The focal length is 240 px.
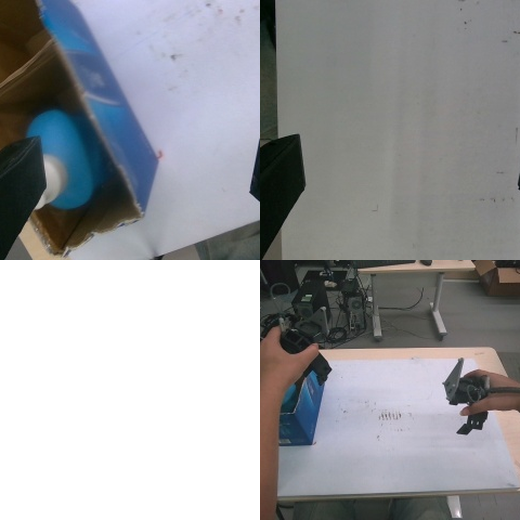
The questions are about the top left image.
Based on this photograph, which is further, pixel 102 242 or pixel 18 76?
pixel 102 242

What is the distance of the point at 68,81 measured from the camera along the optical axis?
31.1 cm

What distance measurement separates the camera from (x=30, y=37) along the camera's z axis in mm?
338

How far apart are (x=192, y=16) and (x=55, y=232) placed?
29.8 centimetres

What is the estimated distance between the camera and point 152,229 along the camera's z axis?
1.183ft

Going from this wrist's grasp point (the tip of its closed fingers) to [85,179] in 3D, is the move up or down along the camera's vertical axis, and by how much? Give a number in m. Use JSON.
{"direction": "down", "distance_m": 0.031}

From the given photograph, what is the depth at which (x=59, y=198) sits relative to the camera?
178 millimetres

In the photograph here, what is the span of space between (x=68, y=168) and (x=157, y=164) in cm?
17.3

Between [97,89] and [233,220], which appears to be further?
[233,220]

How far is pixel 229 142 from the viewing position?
1.055 feet

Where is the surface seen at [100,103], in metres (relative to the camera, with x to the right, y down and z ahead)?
(-0.026, -0.023, 0.202)

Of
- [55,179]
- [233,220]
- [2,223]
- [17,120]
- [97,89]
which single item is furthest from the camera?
[233,220]

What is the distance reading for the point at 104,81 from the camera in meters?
0.256

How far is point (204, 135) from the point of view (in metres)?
0.326

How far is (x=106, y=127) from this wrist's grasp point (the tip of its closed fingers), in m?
0.081

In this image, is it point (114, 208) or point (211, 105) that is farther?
point (211, 105)

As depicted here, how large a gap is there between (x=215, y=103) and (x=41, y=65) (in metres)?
0.224

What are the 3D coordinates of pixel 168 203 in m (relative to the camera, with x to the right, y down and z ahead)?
(0.057, 0.108, 0.349)

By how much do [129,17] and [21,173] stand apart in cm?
29.5

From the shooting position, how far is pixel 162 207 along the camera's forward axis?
0.352m

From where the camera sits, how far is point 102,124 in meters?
0.183

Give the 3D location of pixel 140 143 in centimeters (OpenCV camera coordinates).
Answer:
(1.2, 1.6, 28.2)

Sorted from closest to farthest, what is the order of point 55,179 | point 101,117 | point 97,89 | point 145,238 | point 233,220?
1. point 55,179
2. point 101,117
3. point 97,89
4. point 233,220
5. point 145,238

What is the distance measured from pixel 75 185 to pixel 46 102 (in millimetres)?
172

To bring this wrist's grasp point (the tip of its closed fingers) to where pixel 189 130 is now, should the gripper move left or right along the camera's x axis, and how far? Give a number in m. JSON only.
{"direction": "right", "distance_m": 0.075}

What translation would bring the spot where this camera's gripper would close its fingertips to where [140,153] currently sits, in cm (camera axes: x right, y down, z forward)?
(0.5, 1.8, 14.4)

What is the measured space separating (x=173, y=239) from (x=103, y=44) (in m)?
0.306
